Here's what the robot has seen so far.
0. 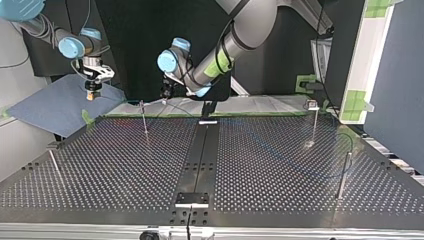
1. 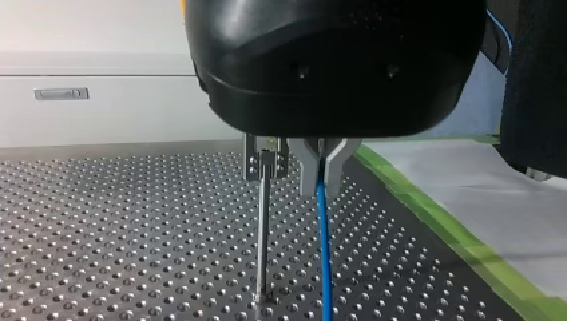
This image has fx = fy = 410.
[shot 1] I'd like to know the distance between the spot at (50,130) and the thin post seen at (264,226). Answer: The distance is about 0.928 m.
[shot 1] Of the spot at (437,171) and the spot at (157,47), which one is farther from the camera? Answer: My answer is the spot at (157,47).
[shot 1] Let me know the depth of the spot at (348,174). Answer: About 0.567 m from the camera.
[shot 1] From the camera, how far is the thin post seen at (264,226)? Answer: It's 0.296 m away.
